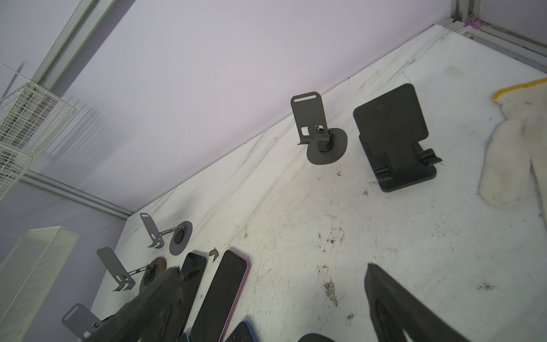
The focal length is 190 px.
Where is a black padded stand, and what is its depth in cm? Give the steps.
Position in the image: (390, 121)
Endpoints: (380, 96), (413, 183)
Size in the image = sqrt((413 - 380)^2 + (183 - 96)^2) = 93 px
True size ≈ 12.5 cm
Depth = focal length * true size / size in the image = 190 * 12.5 / 93 = 25.5 cm
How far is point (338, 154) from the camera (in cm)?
36.3
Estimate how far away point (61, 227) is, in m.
0.53
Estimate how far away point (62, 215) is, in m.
0.66
